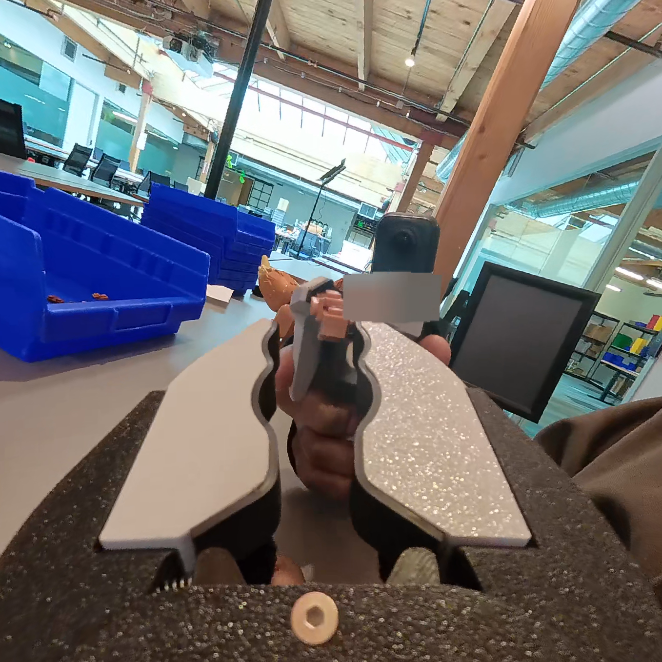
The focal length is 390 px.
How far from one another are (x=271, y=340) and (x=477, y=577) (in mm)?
77

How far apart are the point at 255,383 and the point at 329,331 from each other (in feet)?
0.201

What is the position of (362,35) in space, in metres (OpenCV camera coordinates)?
(0.326, -3.208, 4.484)

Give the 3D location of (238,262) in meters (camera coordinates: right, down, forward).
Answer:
(-0.254, -0.181, 1.067)

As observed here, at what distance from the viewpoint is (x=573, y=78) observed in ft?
13.789

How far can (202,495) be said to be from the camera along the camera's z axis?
0.221 feet

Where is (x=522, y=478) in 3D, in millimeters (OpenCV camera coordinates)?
(35, 27, 72)

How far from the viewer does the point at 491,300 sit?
0.953 m

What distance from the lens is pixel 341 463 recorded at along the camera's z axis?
227mm

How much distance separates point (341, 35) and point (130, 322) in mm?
5990

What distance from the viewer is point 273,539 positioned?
0.221m

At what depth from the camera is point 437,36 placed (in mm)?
4495

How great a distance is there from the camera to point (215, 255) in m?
1.011

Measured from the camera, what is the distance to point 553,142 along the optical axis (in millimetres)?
4617

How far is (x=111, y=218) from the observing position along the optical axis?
48.5cm
